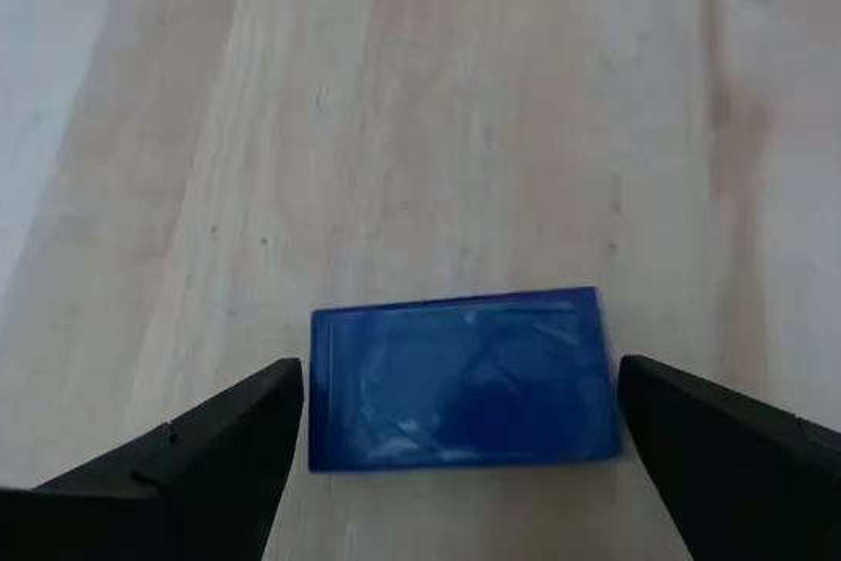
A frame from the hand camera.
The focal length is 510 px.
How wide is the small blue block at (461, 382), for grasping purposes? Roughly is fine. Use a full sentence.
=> The span of the small blue block at (461, 382) from edge to edge is 0.03 m.
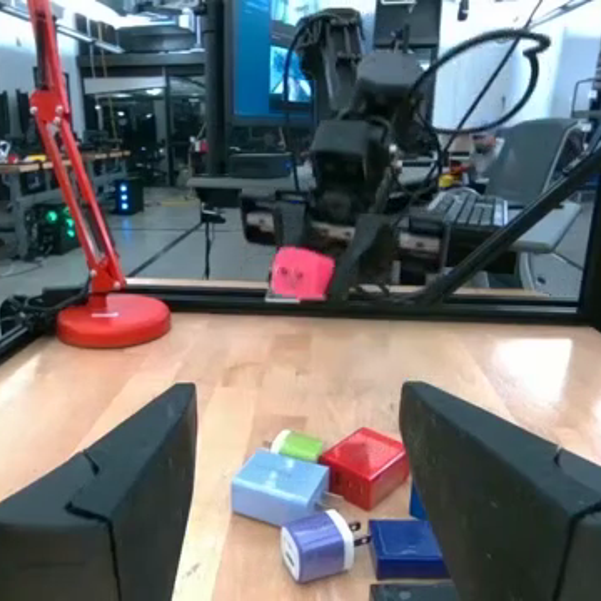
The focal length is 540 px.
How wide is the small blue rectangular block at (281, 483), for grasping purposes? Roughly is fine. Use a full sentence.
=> The span of the small blue rectangular block at (281, 483) from edge to edge is 0.06 m.
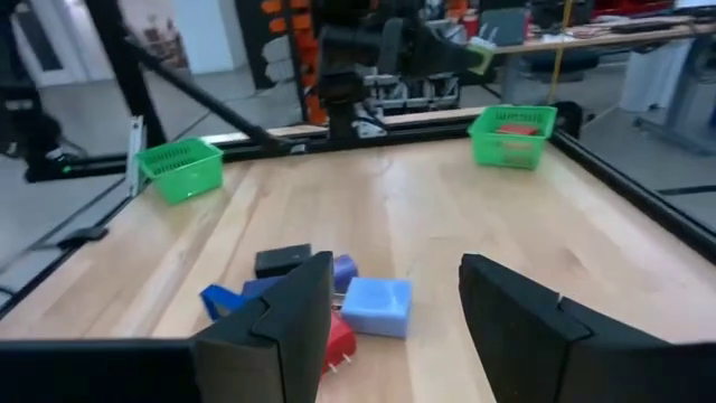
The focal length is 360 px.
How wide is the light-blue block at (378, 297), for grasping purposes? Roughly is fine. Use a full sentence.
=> The span of the light-blue block at (378, 297) from edge to edge is 0.06 m.
